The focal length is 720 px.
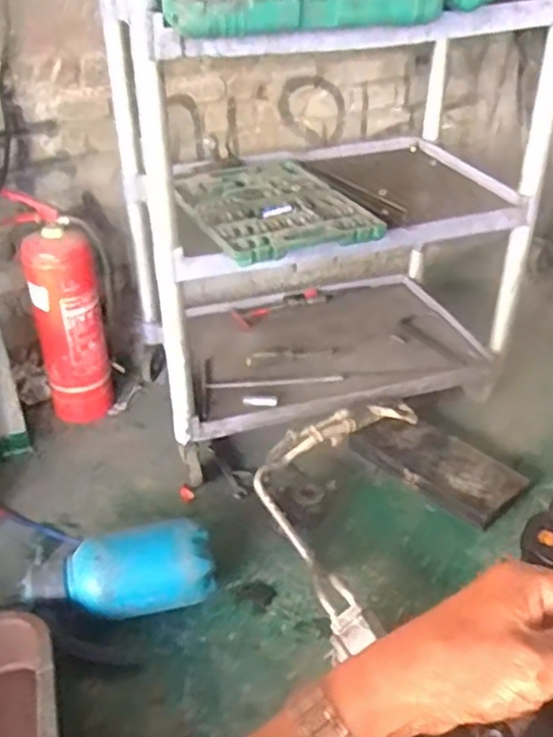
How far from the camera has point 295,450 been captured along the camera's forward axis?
1.280 meters

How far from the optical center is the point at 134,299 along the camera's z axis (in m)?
1.555

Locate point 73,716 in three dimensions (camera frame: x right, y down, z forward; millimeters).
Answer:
(-280, 480, 978)

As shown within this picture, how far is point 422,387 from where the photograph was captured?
140.6 centimetres

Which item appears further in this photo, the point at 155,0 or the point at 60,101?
the point at 60,101

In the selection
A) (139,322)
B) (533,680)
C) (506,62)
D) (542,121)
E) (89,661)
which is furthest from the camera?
(506,62)

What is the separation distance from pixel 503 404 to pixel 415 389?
0.720 feet

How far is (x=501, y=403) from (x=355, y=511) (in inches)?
16.77

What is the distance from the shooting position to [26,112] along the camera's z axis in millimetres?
1323

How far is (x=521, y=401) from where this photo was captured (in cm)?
147.5

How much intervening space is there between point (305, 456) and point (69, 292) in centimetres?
53.6

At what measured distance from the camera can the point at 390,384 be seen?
1.403 metres

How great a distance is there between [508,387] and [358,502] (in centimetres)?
44.3

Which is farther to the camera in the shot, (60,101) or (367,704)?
(60,101)

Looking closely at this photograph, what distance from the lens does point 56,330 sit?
1.373 meters

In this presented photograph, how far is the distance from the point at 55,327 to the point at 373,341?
643 mm

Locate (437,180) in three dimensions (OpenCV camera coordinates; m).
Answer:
(0.323, -0.377, 1.453)

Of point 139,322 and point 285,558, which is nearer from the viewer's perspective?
point 285,558

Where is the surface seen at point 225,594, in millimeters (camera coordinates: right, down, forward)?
(-83, 365, 1156)

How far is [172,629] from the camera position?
110.8 cm

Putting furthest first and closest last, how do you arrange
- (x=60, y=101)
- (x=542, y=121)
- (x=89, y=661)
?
1. (x=60, y=101)
2. (x=542, y=121)
3. (x=89, y=661)

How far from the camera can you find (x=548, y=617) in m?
0.341

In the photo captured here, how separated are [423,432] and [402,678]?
1070 mm
